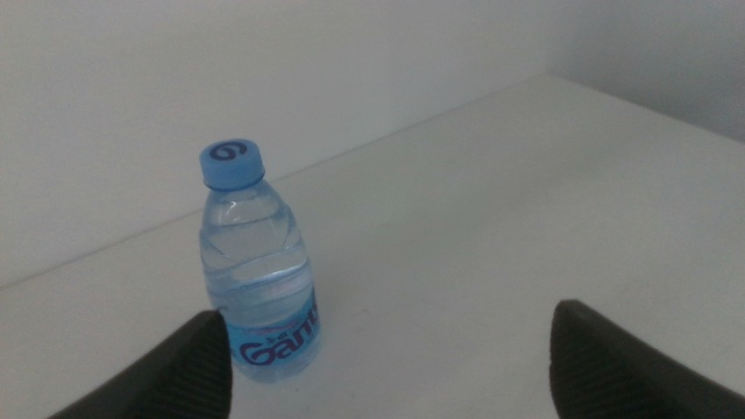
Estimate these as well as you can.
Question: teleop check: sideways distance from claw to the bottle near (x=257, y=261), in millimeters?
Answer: Left: 67 mm

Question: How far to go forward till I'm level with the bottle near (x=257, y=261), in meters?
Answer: About 0.159 m

